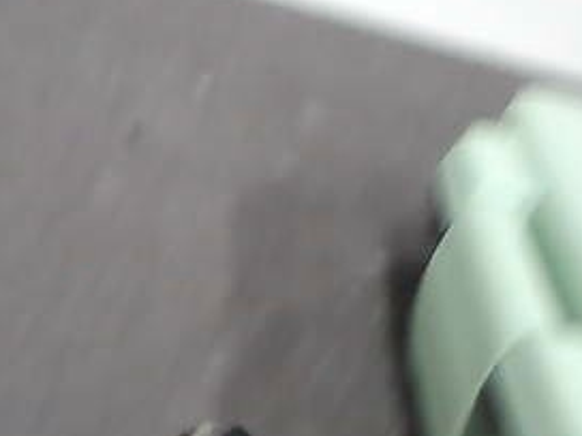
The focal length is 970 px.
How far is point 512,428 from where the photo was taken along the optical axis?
26.0 centimetres

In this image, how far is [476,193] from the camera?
34.2 cm

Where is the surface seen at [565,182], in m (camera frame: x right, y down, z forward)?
(0.092, -0.012, 0.338)

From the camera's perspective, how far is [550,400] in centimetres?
24.9

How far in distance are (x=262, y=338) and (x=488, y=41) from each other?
1.487ft

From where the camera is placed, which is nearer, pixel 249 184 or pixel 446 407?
pixel 446 407

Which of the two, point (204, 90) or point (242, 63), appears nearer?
point (204, 90)

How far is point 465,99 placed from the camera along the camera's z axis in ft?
2.10

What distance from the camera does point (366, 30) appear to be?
70.1 centimetres

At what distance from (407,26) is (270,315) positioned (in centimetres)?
41.6

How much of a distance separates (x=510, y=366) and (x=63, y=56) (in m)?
0.33

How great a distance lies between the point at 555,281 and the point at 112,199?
0.19m

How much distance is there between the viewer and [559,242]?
1.042 ft

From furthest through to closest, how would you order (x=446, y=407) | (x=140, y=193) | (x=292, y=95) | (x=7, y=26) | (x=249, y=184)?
(x=292, y=95), (x=7, y=26), (x=249, y=184), (x=140, y=193), (x=446, y=407)

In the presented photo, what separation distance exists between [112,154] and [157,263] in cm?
8.4

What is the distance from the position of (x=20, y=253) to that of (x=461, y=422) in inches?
6.66

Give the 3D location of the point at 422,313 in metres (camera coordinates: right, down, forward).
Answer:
(0.048, 0.035, 0.357)

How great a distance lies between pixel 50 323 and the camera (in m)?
0.33

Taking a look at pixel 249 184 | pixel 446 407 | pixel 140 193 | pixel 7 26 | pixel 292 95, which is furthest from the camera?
pixel 292 95

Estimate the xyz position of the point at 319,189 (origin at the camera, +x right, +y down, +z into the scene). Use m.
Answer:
(0.014, -0.014, 0.474)

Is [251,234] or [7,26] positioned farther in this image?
[7,26]

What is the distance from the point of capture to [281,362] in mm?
349

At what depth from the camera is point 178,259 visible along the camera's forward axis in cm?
38.4
